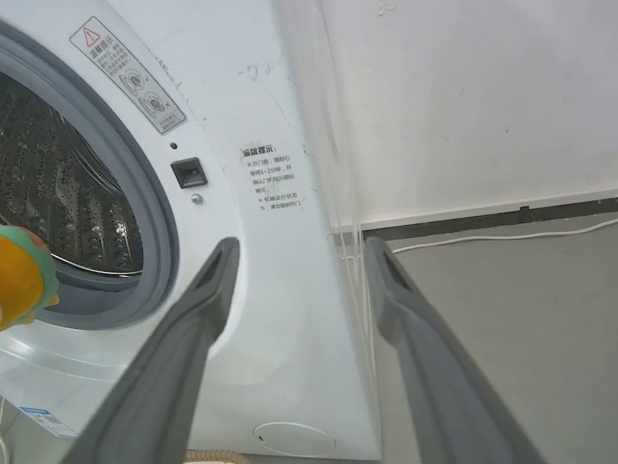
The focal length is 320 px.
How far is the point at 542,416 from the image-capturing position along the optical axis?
0.474 metres

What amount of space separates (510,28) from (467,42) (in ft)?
0.257

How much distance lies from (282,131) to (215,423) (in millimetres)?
424

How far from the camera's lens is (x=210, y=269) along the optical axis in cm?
9.3

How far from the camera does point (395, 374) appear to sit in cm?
58.0

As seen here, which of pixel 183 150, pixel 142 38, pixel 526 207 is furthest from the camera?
pixel 526 207

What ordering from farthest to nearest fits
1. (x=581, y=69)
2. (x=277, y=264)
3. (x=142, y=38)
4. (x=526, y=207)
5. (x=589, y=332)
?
(x=526, y=207) > (x=581, y=69) > (x=589, y=332) > (x=277, y=264) > (x=142, y=38)

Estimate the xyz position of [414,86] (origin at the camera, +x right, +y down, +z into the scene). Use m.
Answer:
(0.222, -0.307, 0.669)

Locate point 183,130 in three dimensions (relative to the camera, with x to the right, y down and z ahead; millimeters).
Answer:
(-89, -72, 217)

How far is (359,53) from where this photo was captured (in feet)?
2.113

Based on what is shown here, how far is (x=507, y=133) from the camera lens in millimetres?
698

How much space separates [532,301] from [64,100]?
0.780 m

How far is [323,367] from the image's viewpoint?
0.323 m

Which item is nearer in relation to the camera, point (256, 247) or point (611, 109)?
point (256, 247)

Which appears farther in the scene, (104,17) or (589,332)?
(589,332)

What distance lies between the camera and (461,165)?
74.9 cm

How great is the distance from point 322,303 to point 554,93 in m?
0.710

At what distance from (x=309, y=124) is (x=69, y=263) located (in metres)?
0.445

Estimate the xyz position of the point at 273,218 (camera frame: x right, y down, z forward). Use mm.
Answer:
(-26, -10, 226)

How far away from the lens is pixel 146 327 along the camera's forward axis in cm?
35.5

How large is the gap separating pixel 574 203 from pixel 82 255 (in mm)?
1033

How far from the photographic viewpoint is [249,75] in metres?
0.175
